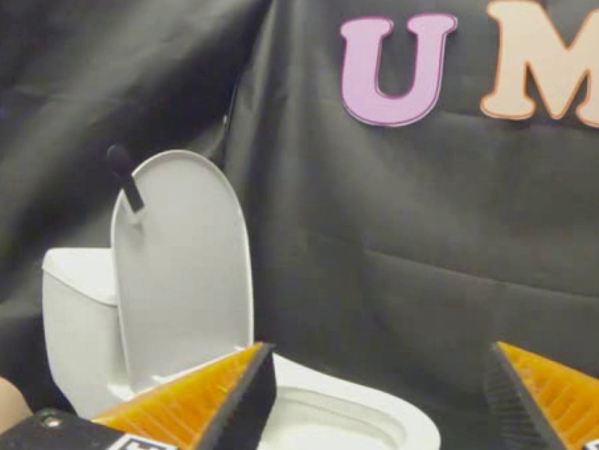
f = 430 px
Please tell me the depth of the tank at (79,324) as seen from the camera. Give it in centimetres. 64.9 centimetres.
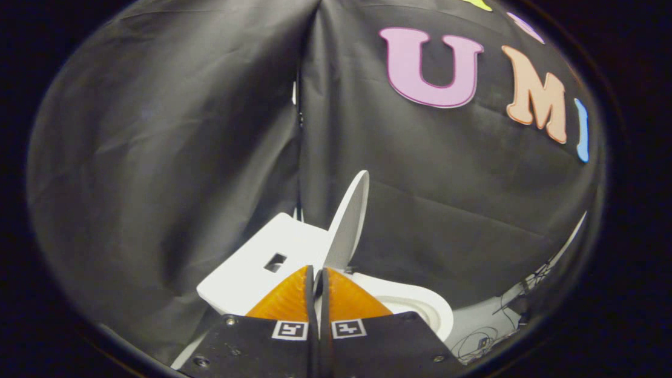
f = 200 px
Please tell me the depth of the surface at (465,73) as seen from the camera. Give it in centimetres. 40.3 centimetres.
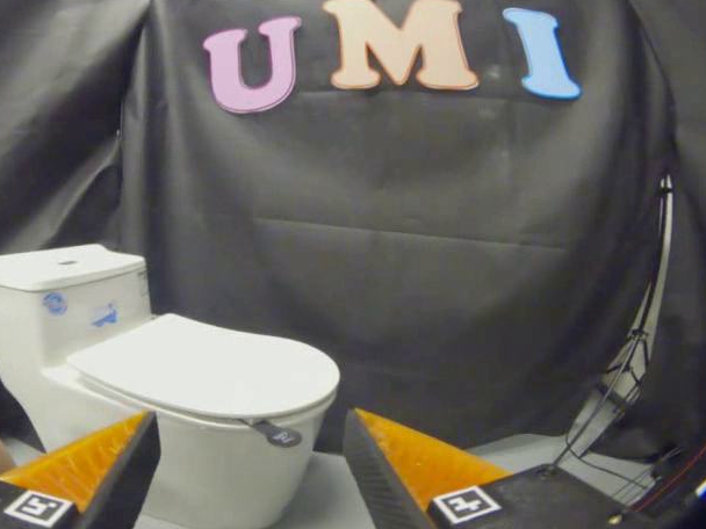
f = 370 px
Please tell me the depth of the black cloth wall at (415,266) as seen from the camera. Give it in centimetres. 86.0 centimetres.
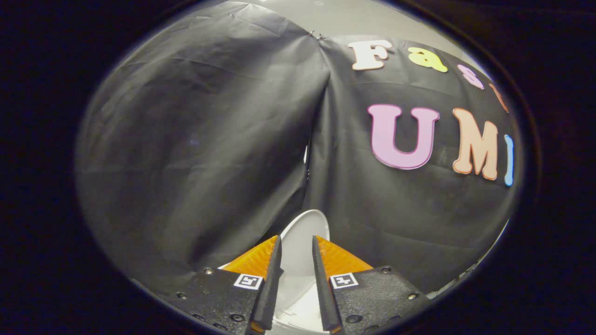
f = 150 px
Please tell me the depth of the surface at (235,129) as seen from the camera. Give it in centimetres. 56.6 centimetres.
